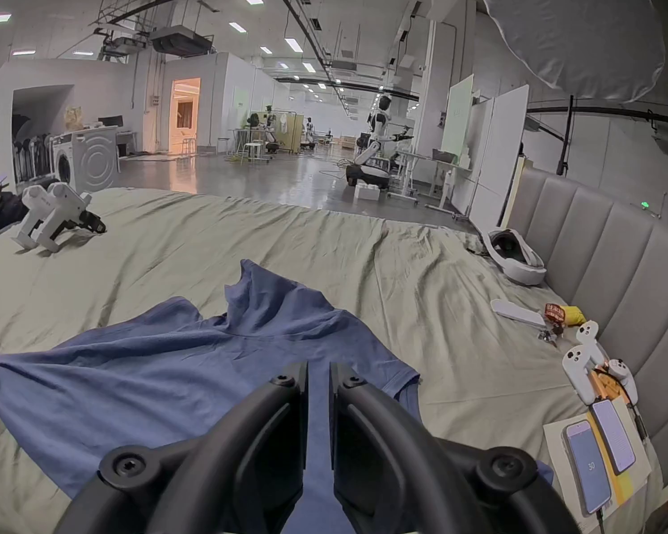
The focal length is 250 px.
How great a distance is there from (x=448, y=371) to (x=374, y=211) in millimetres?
2764

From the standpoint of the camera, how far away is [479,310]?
0.491 metres

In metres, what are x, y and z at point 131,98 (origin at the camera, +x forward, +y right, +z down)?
(4.243, -5.286, -4.471)

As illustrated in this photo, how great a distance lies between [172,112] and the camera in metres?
5.205

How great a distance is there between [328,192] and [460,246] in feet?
9.558

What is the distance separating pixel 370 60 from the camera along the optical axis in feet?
17.878

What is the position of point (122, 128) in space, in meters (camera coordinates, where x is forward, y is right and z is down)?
(4.511, -5.608, -3.719)

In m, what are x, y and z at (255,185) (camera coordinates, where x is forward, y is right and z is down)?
(3.408, -1.109, -1.166)

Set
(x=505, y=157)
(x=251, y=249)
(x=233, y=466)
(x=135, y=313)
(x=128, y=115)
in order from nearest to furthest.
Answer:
(x=233, y=466)
(x=135, y=313)
(x=251, y=249)
(x=505, y=157)
(x=128, y=115)

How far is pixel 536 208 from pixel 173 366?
1.099 meters

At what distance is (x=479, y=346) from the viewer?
1.289 feet

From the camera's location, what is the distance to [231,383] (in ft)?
0.892

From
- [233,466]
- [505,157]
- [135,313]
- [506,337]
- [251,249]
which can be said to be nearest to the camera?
[233,466]

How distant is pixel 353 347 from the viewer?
351 mm

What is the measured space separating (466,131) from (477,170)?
0.595 metres

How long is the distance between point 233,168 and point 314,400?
4980 millimetres

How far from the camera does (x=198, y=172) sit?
3.911 metres

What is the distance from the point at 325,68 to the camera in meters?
5.551

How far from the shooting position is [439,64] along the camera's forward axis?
4.055 metres

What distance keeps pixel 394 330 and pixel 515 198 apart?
87.6 cm

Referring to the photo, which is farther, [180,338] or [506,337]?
[506,337]

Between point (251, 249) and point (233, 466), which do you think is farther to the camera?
point (251, 249)

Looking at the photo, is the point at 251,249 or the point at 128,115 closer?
the point at 251,249
